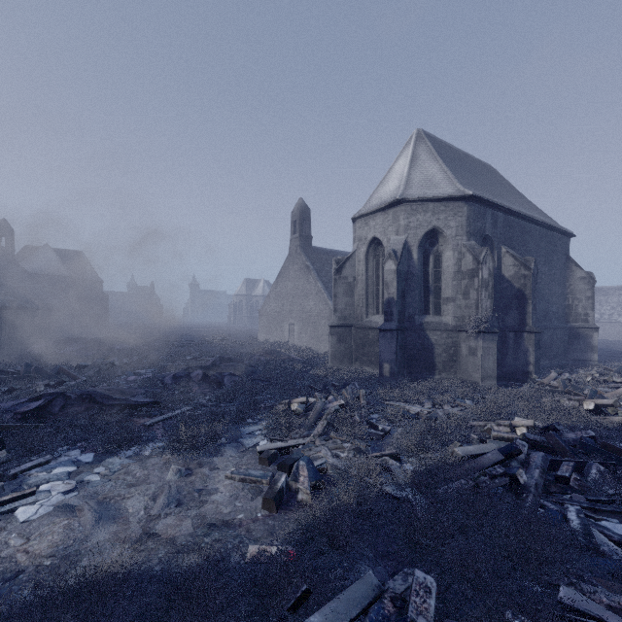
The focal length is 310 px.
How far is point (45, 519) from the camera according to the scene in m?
4.02

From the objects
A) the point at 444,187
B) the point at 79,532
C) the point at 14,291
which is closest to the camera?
the point at 79,532

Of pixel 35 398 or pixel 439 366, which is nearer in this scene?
pixel 35 398

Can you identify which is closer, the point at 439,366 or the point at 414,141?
the point at 439,366

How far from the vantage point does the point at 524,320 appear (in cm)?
1308

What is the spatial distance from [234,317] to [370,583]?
78.8 m

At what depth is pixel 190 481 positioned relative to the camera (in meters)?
5.01

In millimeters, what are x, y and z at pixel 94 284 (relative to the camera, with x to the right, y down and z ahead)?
(-34049, -4208, 48969)

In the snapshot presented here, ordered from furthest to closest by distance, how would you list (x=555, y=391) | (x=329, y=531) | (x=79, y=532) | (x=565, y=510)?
(x=555, y=391) → (x=565, y=510) → (x=79, y=532) → (x=329, y=531)

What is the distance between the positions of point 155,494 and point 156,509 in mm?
502

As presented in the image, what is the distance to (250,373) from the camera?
40.5ft

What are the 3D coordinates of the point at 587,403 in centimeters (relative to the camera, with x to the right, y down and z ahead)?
(723, 243, 813)

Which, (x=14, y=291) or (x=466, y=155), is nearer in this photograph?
(x=466, y=155)

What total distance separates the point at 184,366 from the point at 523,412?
12.3 metres

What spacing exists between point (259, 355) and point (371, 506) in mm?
13570

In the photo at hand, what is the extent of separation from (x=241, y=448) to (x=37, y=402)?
5009 millimetres

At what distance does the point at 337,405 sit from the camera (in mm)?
7668

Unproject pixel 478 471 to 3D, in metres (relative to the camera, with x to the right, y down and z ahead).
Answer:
(2.58, 2.48, 4.79)

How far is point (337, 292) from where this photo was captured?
15.0 metres

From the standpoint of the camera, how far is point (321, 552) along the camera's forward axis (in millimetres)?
3227

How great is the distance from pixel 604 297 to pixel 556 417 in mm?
63984

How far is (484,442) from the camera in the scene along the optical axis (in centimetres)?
668

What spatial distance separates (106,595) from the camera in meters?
2.67
